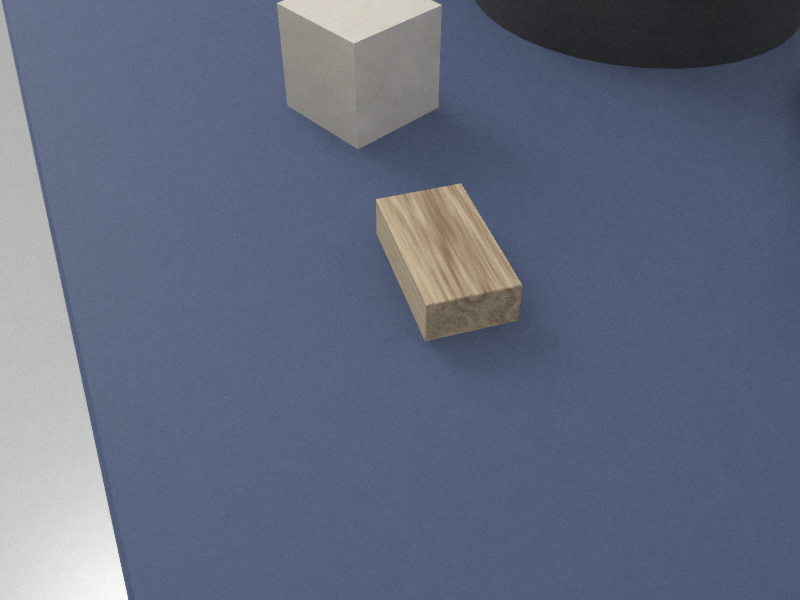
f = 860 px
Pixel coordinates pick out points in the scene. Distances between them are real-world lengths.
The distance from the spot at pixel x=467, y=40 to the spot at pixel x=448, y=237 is 19.1cm.
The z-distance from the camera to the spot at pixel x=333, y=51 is 36.7cm.
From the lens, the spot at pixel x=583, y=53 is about 44.8cm away.
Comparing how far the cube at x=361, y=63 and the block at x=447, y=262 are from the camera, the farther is the cube.
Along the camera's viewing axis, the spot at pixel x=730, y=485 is 26.0cm out.
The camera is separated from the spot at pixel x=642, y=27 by 42.8cm.
